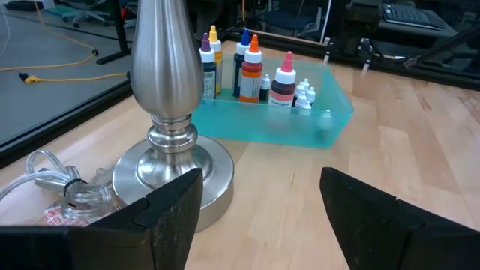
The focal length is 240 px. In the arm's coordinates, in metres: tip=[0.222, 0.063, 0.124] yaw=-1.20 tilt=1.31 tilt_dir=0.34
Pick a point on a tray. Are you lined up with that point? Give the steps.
Tray: at (271, 123)
Where the gripper would land if lowered vertically: below the image
Error right in the image ≈ 0.039 m
Error up in the image ≈ 0.209 m
Image right, in the arm's axes = (cos(yaw), sin(yaw)) = (cos(-1.20), sin(-1.20)) = (0.362, -0.932)
Image up, in the arm's axes = (-sin(yaw), cos(yaw)) = (0.932, 0.362)
Move = error right * image right + error up * image up = 0.039 * (0.362, -0.932) + 0.209 * (0.932, 0.362) = (0.209, 0.039) m
New position = tip + move = (0.222, 0.063) + (0.209, 0.039) = (0.431, 0.102) m
Distance to move = sqrt(0.209^2 + 0.039^2) = 0.213 m
Lined up (within 0.02 m)? 0.213 >= 0.02, so no
